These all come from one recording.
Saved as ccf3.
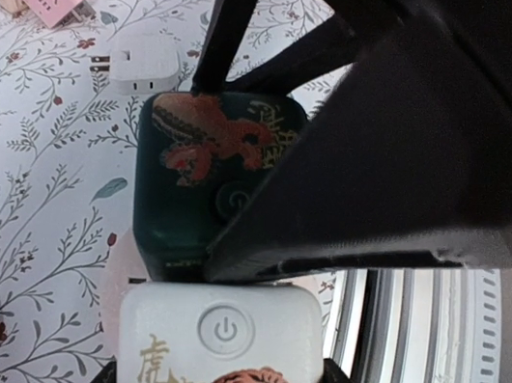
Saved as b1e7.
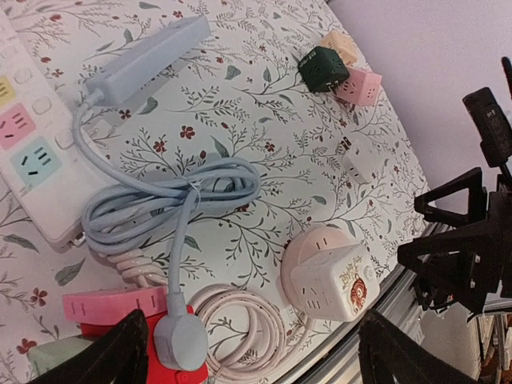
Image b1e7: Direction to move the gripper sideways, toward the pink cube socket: right.
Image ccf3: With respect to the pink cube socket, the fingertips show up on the right side of the frame.
